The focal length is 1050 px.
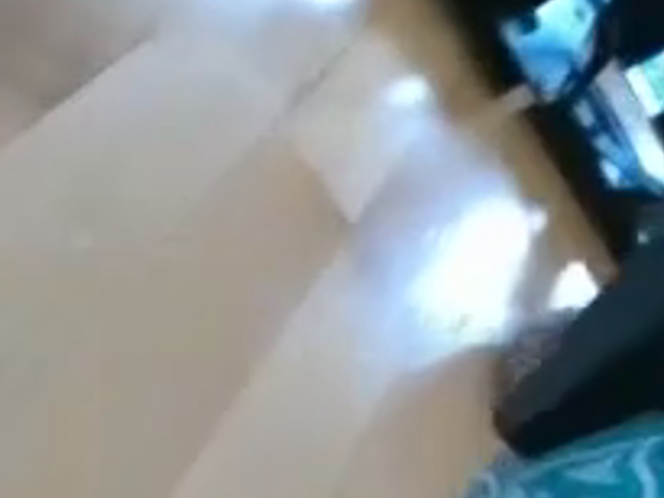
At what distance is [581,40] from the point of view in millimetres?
566

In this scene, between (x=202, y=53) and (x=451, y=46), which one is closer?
(x=202, y=53)

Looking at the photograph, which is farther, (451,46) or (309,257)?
(451,46)

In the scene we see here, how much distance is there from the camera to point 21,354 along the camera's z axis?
0.263m

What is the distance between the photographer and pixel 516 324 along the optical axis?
1.515 ft

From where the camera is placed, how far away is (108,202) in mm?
305

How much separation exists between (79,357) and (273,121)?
0.440 feet

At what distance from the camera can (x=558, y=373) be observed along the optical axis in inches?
5.01

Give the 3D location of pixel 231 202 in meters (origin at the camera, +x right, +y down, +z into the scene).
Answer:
(-0.031, -0.014, 0.346)

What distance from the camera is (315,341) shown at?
349 millimetres

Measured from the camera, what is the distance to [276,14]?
40.8 centimetres

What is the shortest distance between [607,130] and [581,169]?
0.091 feet

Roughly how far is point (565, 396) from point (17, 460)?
6.47 inches

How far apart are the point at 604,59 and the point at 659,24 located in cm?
4.0

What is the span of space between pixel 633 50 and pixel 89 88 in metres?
0.344

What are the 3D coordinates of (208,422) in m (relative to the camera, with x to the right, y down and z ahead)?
(-0.034, 0.049, 0.299)

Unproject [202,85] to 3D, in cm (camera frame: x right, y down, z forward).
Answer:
(-4.0, -5.2, 35.7)

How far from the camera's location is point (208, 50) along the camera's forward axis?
36.8 centimetres

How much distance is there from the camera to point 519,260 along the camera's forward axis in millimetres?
488

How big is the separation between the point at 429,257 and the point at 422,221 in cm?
1.6
